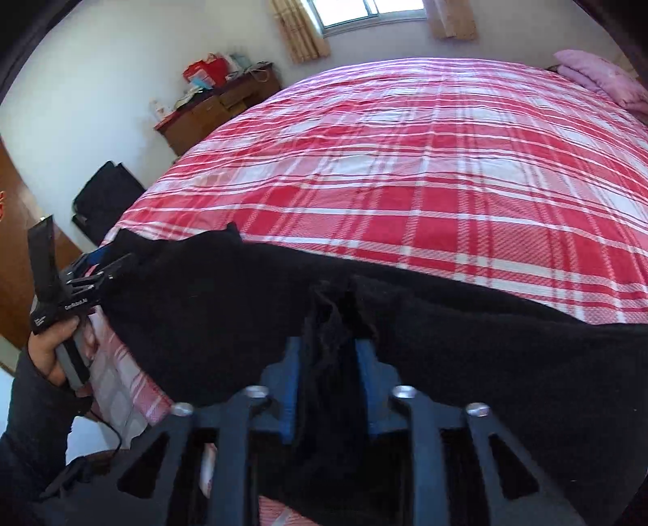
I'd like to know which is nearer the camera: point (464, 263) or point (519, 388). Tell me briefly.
Closer: point (519, 388)
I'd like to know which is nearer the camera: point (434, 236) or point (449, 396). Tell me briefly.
Closer: point (449, 396)
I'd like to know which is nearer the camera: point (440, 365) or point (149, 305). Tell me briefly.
Closer: point (440, 365)
